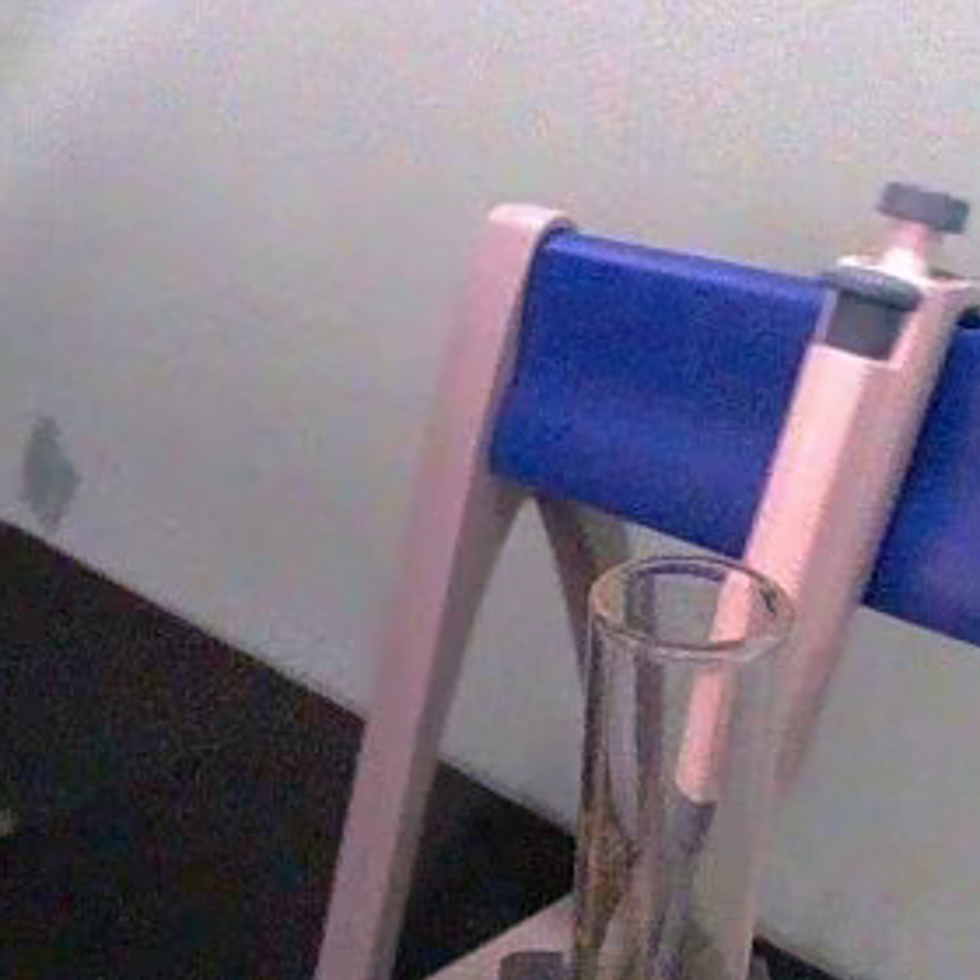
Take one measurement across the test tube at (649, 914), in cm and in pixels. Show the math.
Real size ≈ 1.6 cm
Opposite edges: (580, 911), (754, 920)
Apparent size = sqrt((754 - 580)^2 + (920 - 911)^2) = 174 px
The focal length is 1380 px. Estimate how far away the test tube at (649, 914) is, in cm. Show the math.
Depth = focal length * real size / apparent size = 1380 * 1.6 / 174 = 12.7 cm
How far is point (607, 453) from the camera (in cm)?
35.7
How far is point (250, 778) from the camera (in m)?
0.607
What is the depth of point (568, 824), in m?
0.589
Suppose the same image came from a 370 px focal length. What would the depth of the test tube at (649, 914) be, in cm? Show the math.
Depth = focal length * real size / apparent size = 370 * 1.6 / 174 = 3.4 cm
